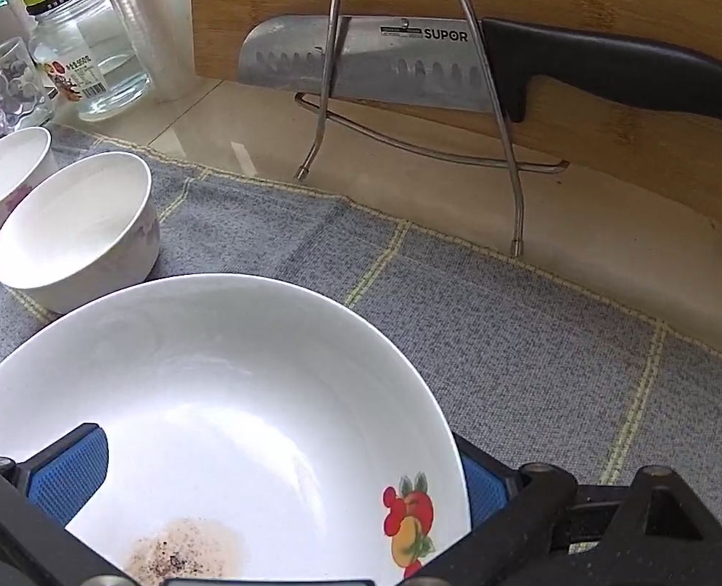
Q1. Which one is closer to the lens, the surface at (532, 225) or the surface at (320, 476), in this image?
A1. the surface at (320, 476)

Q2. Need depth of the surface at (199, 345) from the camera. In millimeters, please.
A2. 163 millimeters

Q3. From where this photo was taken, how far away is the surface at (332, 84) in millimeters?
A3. 286 millimeters

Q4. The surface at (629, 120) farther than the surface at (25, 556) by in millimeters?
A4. 150 millimeters

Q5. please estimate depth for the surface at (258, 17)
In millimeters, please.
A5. 293 millimeters

